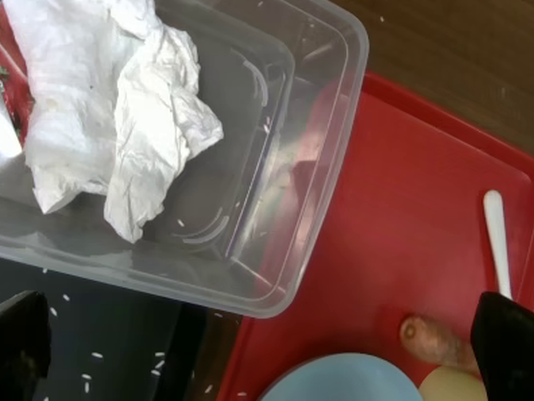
Relative to the gripper, how far over to the left or right is the white napkin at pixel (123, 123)?
91 millimeters to the left to line up with the white napkin.

what's the forward distance to the white napkin from the fingertips along the approach axis
195 millimeters.

